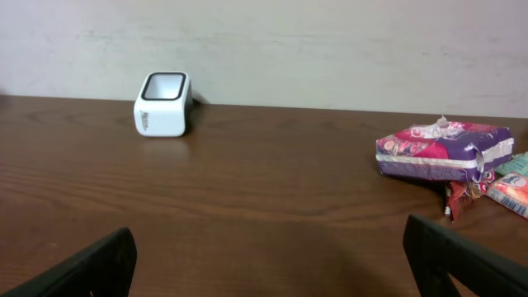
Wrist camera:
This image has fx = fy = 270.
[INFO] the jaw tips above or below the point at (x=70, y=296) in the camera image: above
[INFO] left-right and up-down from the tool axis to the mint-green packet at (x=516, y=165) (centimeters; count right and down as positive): 34, 10
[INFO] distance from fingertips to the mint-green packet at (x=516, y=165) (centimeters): 44
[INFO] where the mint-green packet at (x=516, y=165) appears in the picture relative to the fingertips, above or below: above
